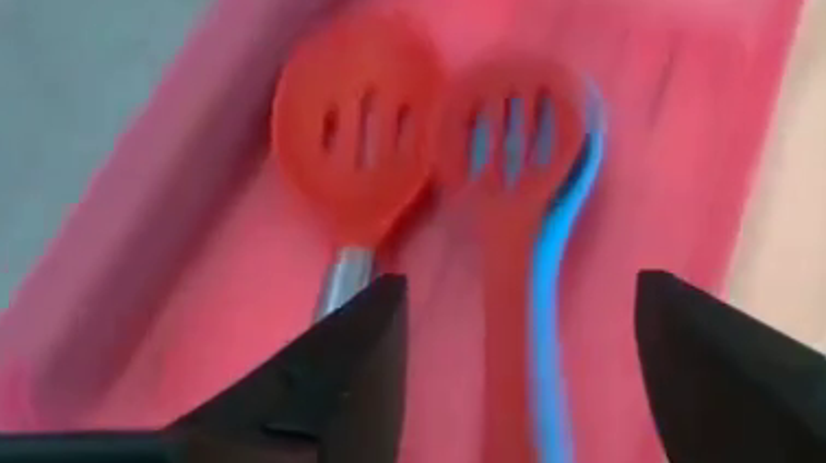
To line the round red slotted turner at (355, 134) up with the gripper, the robot's other arm would have to move it in this image to the right.
The horizontal direction the round red slotted turner at (355, 134) must move in the image to reach the red slotted spoon at (512, 143) is right.
